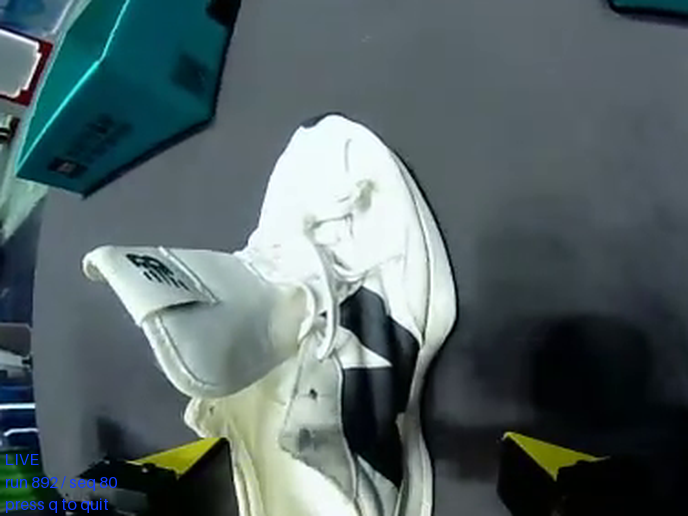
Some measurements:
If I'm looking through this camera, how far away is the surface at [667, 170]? about 0.163 meters
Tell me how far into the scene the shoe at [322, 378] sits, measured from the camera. about 0.151 meters
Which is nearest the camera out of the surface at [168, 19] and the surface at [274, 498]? the surface at [274, 498]
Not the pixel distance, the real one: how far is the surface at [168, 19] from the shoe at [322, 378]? about 0.374 meters
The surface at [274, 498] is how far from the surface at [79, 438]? about 0.538 meters
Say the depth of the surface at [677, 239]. about 0.155 meters
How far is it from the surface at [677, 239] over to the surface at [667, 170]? about 0.042 meters
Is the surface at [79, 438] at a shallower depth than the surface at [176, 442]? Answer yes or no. no
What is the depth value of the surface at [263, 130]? about 0.328 meters
